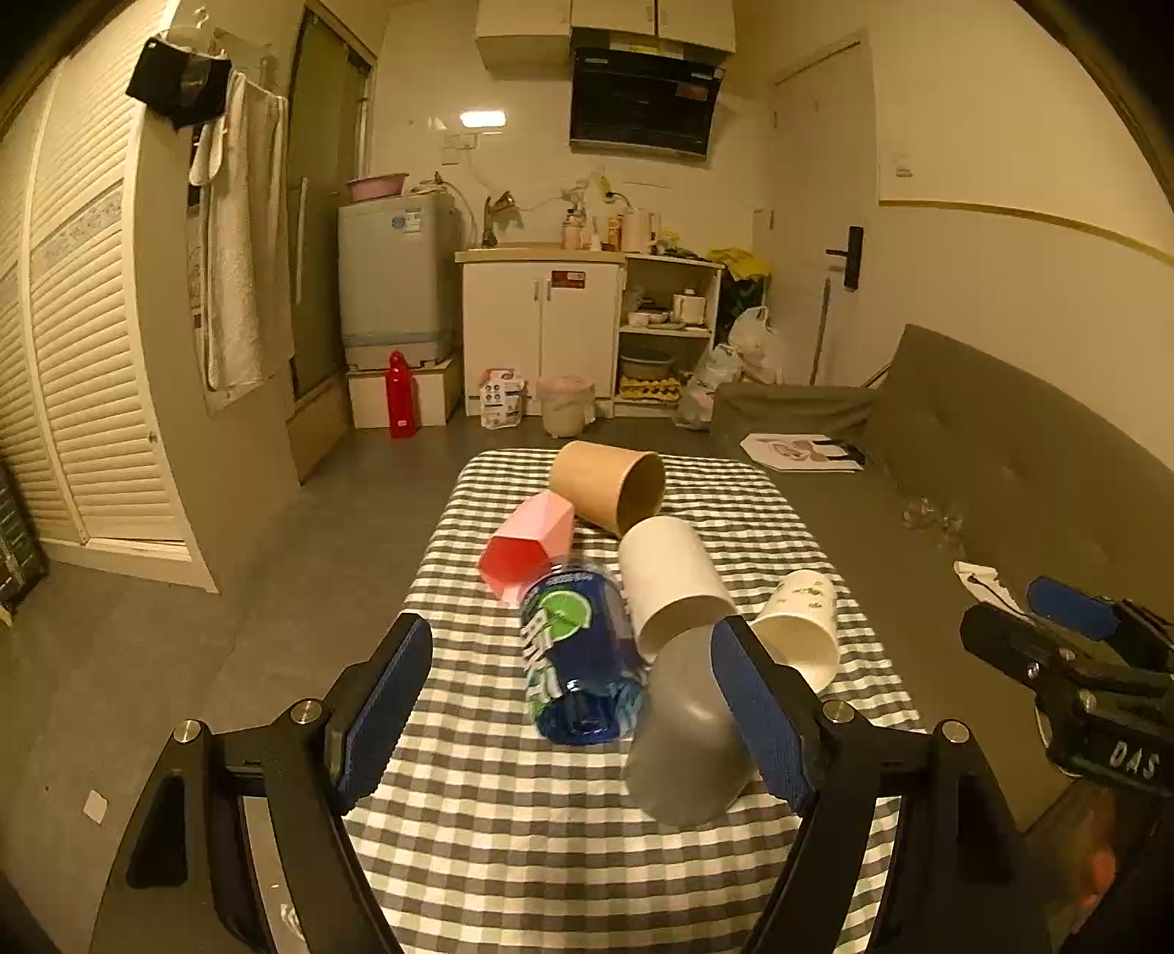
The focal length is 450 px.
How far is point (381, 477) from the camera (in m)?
1.592
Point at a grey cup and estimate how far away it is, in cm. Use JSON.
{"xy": [687, 742], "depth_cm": 15.9}
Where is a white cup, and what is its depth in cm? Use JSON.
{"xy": [672, 580], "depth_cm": 28.3}
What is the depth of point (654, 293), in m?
2.093
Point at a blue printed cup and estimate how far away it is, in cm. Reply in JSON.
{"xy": [580, 657], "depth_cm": 22.8}
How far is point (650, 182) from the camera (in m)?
1.928
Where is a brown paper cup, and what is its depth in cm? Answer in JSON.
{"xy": [606, 485], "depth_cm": 39.7}
